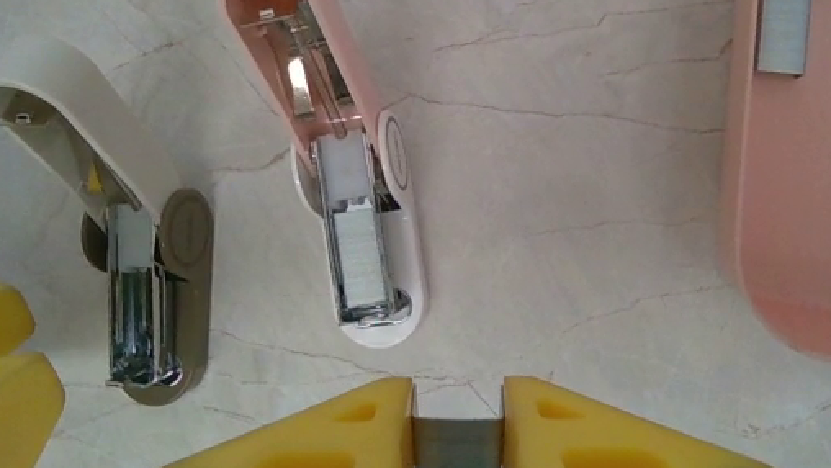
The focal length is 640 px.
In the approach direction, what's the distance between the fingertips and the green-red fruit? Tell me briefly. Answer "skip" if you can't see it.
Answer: skip
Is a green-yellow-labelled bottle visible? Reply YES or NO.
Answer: NO
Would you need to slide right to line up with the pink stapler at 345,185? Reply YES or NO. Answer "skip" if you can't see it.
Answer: NO
